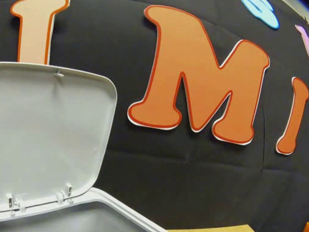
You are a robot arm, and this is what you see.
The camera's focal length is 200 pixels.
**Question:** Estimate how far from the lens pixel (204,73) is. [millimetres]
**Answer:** 436 millimetres.

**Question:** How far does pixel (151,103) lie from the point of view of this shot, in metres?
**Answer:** 0.427 metres.

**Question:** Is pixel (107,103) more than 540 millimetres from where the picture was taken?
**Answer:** No.

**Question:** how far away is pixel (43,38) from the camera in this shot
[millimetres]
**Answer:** 333 millimetres.

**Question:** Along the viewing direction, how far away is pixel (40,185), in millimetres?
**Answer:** 216 millimetres.

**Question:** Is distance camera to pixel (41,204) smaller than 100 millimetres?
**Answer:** No.

